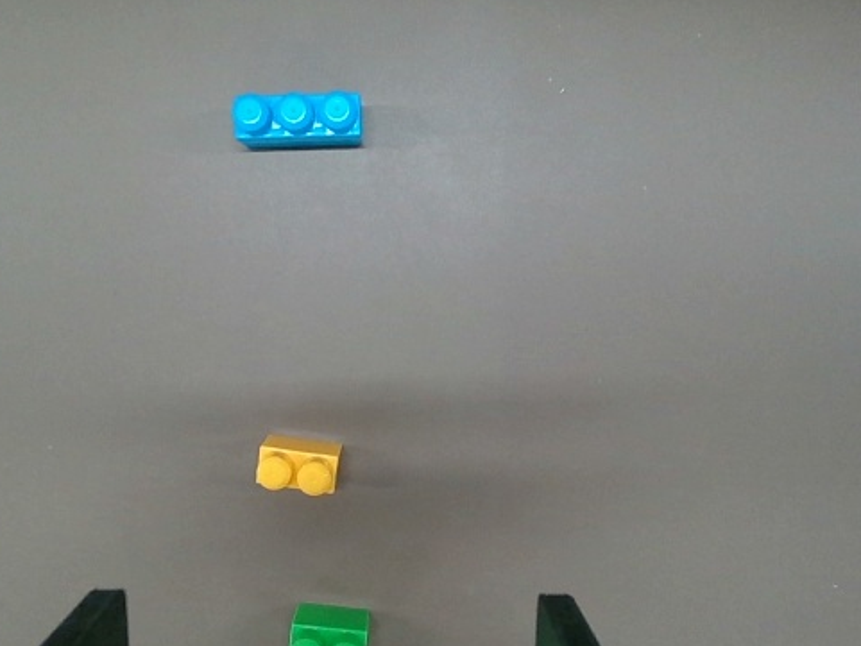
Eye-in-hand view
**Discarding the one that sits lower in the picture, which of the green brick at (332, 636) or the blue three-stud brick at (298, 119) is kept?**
the blue three-stud brick

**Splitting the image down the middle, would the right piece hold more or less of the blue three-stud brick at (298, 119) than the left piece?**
less

